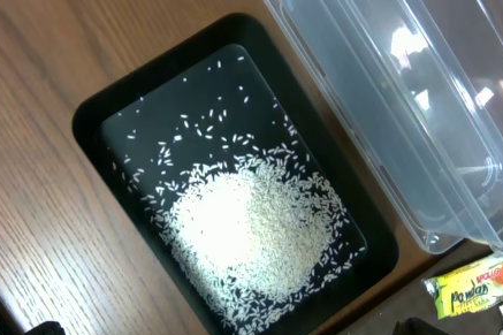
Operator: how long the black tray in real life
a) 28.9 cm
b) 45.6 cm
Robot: a) 28.9 cm
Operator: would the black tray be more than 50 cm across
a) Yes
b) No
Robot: b) No
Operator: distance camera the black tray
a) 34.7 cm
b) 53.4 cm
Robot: a) 34.7 cm
